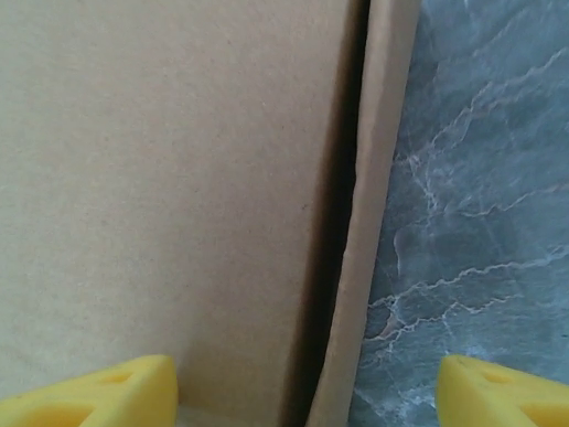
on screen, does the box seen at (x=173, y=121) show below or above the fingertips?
The box seen at (x=173, y=121) appears above the fingertips in the image.

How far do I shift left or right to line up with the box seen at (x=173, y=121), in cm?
Measured sideways from the fingers, the position of the box seen at (x=173, y=121) is 3.2 cm to the left.

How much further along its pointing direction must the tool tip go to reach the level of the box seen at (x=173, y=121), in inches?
Counting only the direction the gripper points, the box seen at (x=173, y=121) is ahead of the jaw tips by 1.3 in.

